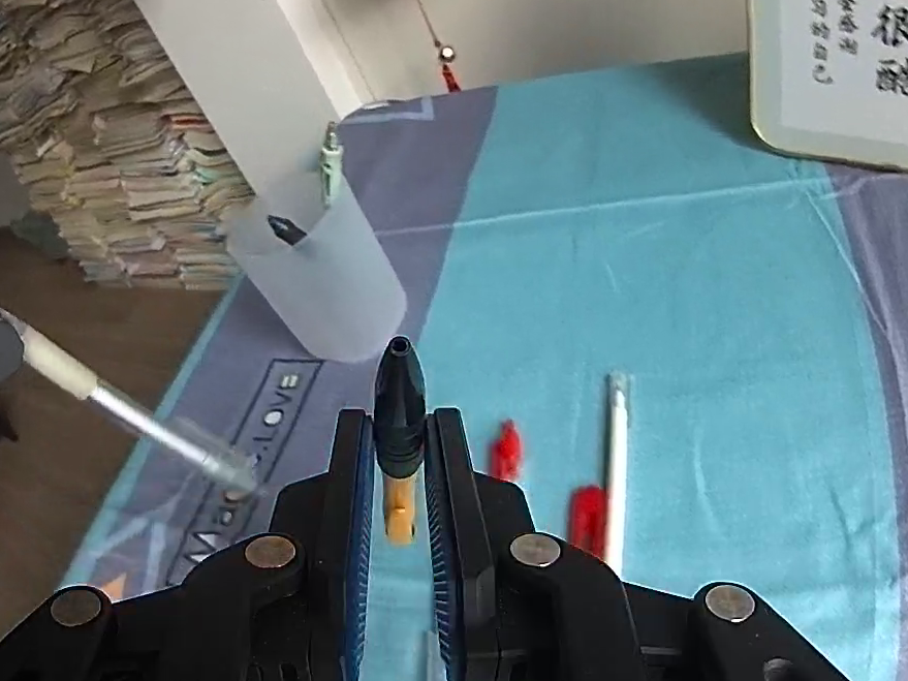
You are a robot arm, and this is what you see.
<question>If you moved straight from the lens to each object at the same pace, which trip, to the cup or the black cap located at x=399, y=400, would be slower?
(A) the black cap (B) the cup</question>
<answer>B</answer>
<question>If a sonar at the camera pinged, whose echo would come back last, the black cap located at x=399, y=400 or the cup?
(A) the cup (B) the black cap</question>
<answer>A</answer>
